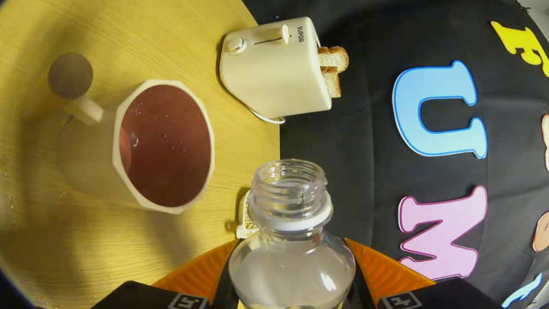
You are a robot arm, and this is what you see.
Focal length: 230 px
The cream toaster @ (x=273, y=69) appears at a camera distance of 33.1 cm.
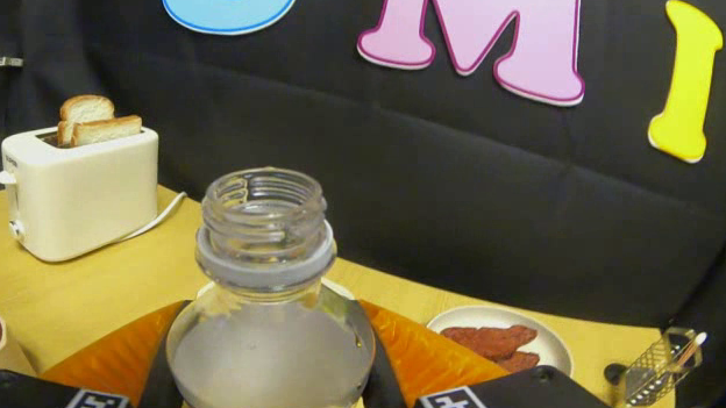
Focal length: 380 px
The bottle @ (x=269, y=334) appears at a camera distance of 10.0 cm.
